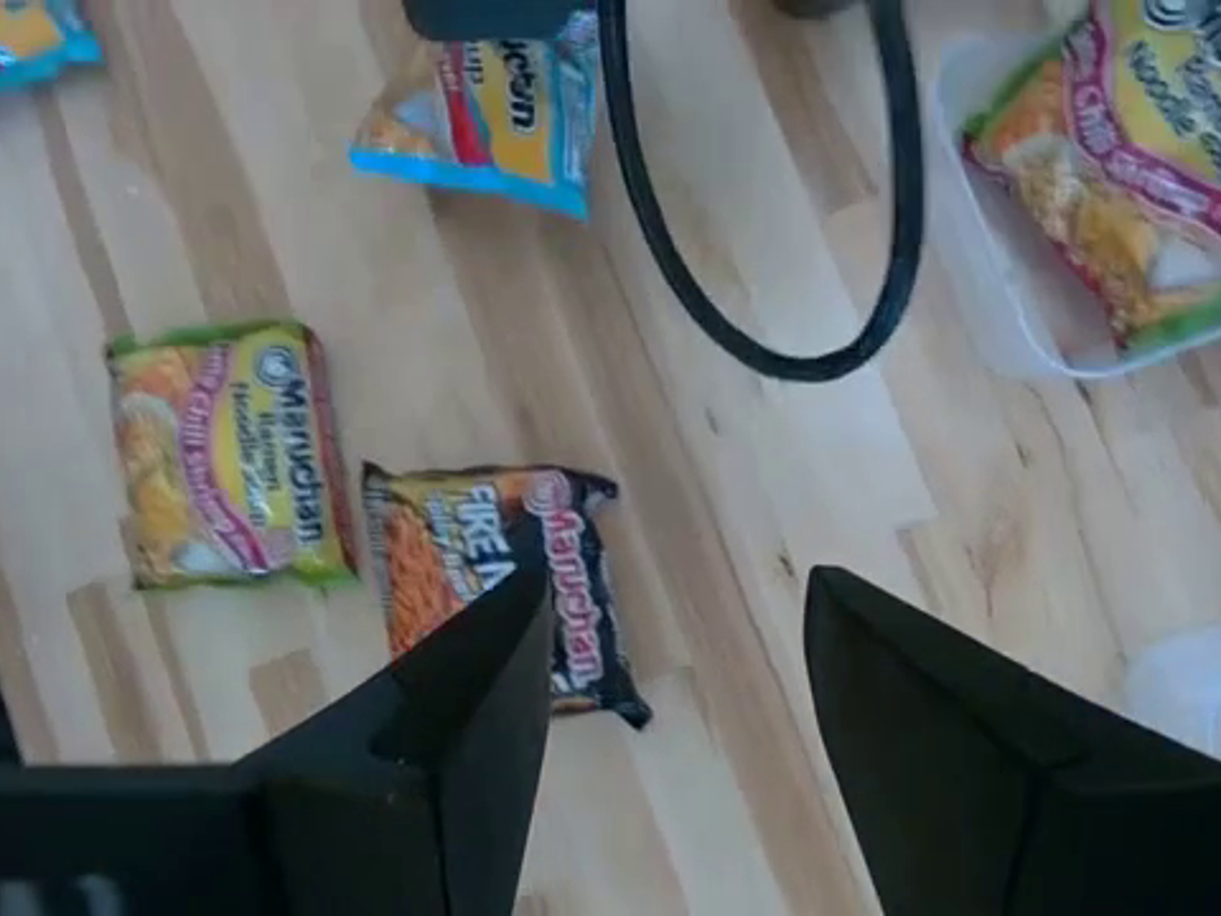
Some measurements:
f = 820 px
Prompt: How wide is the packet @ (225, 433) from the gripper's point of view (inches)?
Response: 4.1 in

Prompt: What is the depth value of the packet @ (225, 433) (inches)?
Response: 15.4 in

